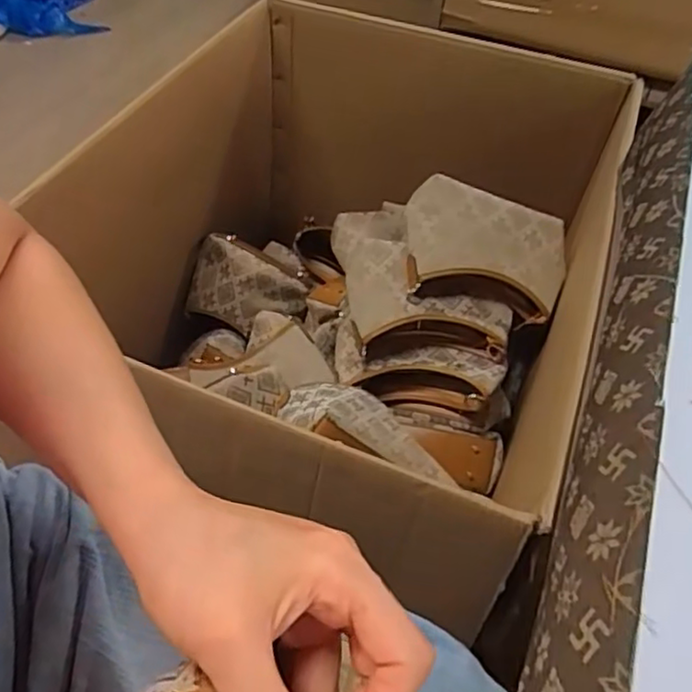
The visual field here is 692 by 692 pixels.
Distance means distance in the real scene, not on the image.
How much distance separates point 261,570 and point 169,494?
0.174 ft

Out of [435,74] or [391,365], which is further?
[435,74]

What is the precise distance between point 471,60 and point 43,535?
88.8 cm

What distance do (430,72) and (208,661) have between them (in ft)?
3.247

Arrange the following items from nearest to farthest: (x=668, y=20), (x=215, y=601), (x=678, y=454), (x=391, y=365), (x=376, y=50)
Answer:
(x=215, y=601) → (x=678, y=454) → (x=391, y=365) → (x=376, y=50) → (x=668, y=20)

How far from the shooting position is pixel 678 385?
369 mm

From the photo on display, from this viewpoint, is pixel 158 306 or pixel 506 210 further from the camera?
pixel 158 306

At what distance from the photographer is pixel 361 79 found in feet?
3.572

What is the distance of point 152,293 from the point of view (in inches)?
44.62

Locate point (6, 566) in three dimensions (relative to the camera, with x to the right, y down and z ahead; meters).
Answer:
(-0.199, 0.128, 0.373)

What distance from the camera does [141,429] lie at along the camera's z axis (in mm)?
298

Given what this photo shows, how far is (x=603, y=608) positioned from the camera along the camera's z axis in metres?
0.308

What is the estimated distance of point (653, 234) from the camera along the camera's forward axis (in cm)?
47.9

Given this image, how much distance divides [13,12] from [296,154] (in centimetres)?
137.9

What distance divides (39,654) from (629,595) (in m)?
0.297

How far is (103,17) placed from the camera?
2090 mm

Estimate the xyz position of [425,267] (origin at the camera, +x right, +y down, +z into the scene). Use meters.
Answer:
(0.097, -0.099, 0.803)

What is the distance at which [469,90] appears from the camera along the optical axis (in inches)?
40.32

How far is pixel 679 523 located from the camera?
319 millimetres

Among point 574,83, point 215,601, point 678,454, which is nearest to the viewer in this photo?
point 215,601

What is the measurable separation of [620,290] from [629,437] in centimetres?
14.9

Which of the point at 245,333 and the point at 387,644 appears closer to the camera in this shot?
the point at 387,644

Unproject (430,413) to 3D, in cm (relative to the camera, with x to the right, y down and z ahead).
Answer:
(10.3, 8.1, 81.8)
